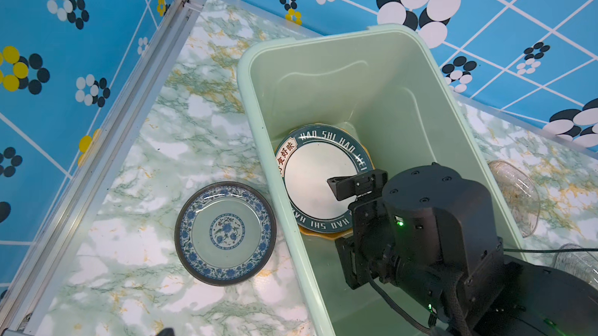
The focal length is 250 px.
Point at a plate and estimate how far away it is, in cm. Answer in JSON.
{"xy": [225, 224], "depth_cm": 41.4}
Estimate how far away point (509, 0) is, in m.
0.44
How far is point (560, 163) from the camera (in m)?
0.62
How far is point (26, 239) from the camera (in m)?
0.37
